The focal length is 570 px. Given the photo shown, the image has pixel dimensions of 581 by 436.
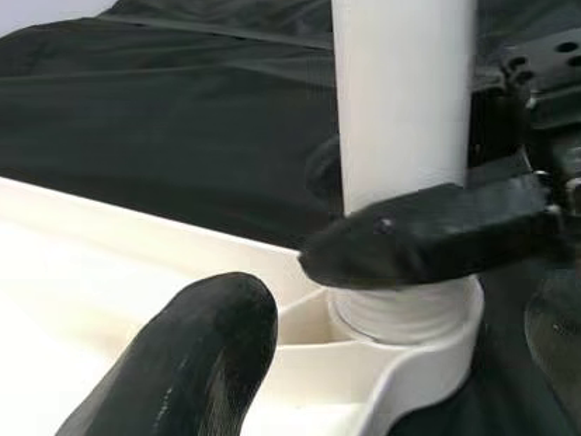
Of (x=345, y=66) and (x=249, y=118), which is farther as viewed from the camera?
(x=249, y=118)

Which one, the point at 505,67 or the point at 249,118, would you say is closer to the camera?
the point at 505,67

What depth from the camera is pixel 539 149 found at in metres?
0.15

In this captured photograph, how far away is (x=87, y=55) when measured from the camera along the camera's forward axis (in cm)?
47.3

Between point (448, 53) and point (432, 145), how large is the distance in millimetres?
24

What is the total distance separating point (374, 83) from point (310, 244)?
49mm

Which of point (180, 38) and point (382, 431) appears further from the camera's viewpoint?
point (180, 38)

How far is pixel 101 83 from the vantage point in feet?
1.41

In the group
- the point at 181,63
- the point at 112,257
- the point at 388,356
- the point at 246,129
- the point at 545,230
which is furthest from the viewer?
the point at 181,63

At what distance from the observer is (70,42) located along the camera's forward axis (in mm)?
488

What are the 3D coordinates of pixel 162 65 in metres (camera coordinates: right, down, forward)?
(-0.097, -0.117, 0.457)

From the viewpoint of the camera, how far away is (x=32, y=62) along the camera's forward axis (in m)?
0.47

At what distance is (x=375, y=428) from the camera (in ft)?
0.57

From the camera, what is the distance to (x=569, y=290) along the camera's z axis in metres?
0.08

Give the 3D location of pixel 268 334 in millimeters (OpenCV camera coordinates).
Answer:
(-4, 20, 98)

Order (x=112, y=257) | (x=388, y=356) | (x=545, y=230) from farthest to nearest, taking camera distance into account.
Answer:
(x=112, y=257), (x=388, y=356), (x=545, y=230)

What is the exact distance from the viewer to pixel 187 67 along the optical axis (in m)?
0.44

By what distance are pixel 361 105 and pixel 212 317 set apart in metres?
0.09

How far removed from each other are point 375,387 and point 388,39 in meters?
0.10

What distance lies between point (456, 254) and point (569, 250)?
0.108ft

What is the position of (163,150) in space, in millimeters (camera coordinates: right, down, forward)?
(-72, -38, 340)

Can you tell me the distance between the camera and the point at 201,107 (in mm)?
380

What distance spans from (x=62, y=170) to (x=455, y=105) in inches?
9.81
